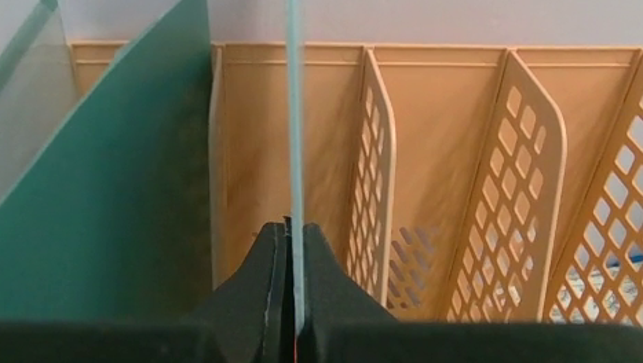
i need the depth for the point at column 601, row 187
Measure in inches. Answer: 14.6 inches or so.
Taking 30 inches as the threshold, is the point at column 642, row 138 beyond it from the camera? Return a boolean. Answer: False
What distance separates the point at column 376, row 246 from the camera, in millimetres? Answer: 296 millimetres.
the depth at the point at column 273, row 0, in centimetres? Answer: Roughly 32.7 centimetres from the viewpoint.
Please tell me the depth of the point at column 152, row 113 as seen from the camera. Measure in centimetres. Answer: 24.9 centimetres or so.
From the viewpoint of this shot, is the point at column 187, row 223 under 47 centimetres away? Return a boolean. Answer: True
